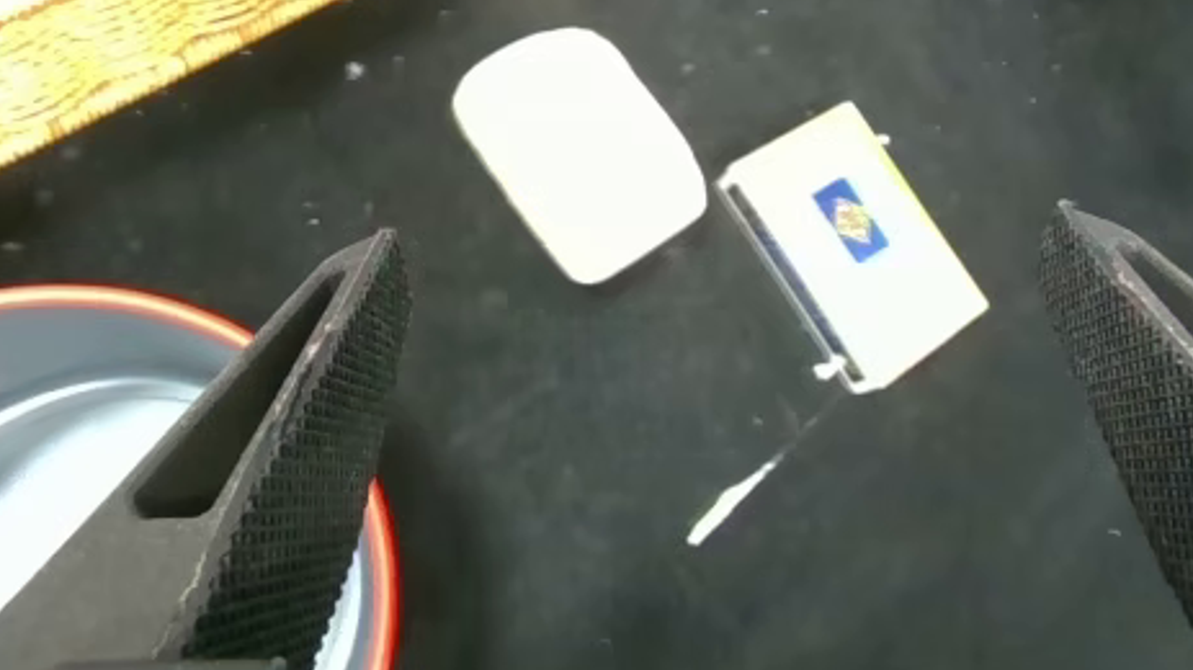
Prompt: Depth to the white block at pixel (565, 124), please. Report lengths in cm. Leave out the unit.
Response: 28.6

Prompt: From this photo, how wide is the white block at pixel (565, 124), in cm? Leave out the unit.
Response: 6.4

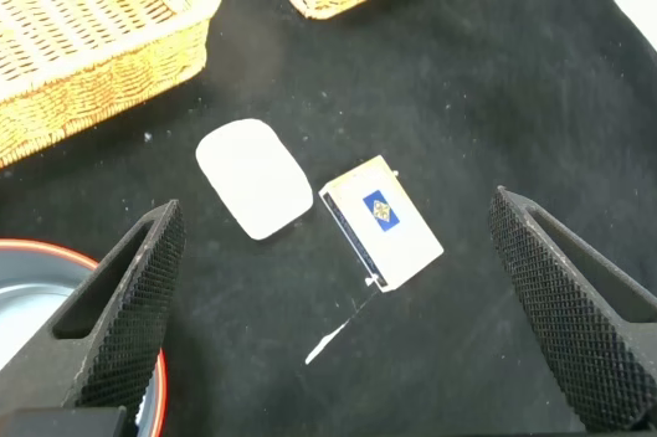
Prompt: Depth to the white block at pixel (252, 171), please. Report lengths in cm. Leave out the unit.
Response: 29.2

